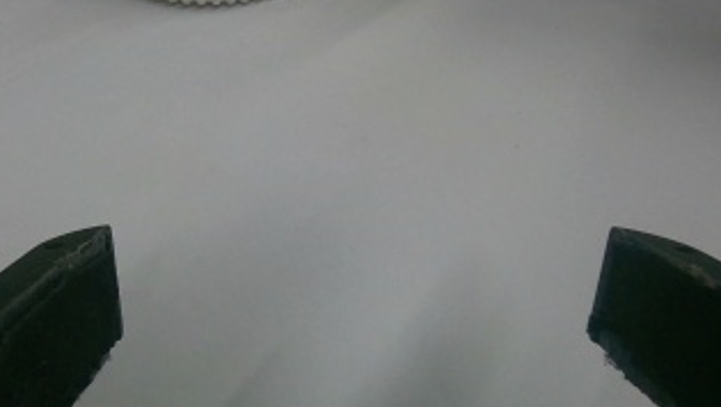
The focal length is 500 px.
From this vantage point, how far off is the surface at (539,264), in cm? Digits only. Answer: 17.2
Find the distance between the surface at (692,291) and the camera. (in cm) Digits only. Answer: 7.6
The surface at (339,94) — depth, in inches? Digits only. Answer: 8.4
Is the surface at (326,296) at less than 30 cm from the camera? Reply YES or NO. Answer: YES
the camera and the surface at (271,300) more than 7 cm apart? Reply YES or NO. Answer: YES
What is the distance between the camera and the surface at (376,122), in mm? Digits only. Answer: 207
